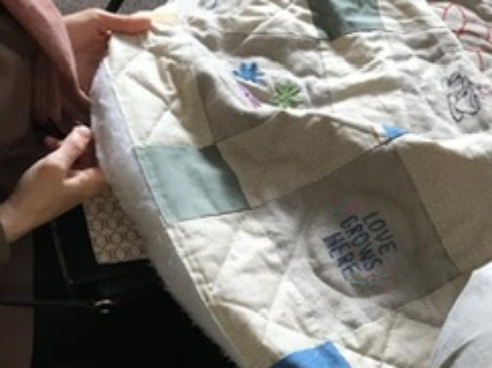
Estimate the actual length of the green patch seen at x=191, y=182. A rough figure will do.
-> 0.1m
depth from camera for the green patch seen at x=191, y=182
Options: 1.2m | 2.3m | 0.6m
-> 1.2m
